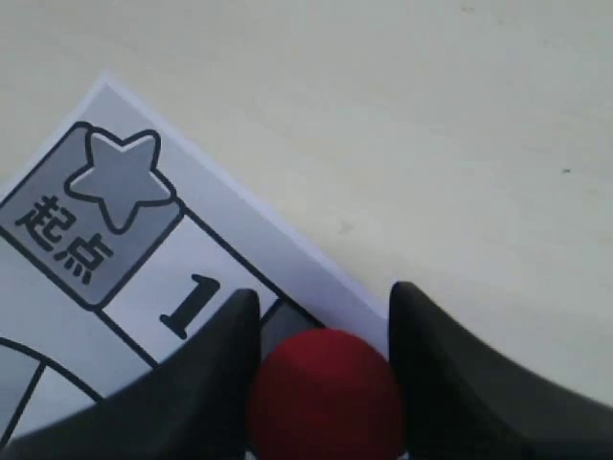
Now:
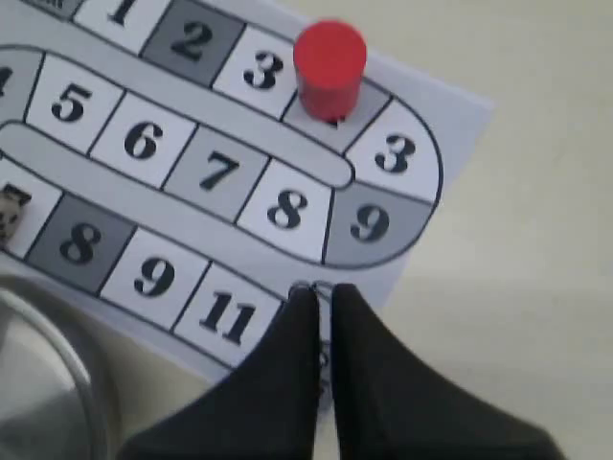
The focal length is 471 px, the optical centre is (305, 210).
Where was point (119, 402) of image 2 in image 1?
out of view
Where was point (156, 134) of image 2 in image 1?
out of view
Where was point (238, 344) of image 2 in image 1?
out of view
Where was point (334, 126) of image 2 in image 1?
out of view
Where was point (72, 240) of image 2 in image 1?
out of view
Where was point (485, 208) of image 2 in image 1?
out of view
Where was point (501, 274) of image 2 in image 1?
out of view
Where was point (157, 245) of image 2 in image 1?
out of view
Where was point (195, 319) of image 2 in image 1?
out of view
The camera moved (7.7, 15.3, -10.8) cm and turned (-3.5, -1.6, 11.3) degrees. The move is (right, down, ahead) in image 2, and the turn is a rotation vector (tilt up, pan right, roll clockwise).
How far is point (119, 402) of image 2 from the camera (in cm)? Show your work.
In image 1: out of view, so can't triangulate
Depth by eye ≈ 25.6 cm
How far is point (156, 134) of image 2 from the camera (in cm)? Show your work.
In image 1: out of view, so can't triangulate
Depth by eye ≈ 27.0 cm
